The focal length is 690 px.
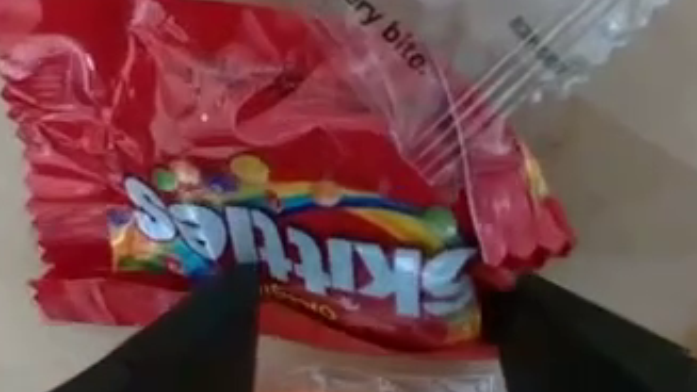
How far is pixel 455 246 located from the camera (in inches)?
3.64

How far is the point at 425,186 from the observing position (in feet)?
0.294

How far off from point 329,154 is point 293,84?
0.010 m

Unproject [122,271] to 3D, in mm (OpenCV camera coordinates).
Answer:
(-33, 11, 99)

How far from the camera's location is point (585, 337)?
8.1 centimetres

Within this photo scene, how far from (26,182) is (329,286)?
4.6 cm

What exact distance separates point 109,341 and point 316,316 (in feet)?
0.124

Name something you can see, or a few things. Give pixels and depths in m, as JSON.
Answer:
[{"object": "red packet", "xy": [267, 207], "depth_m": 0.092}]

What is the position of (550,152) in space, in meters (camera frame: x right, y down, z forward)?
(0.028, -0.006, 0.098)

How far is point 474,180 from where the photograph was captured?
8.9 cm

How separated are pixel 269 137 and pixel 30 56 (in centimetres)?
3.3

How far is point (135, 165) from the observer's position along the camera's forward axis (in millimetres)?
92

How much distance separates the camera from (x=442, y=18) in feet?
0.283

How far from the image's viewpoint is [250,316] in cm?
9.1

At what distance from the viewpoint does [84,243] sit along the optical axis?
9.8cm
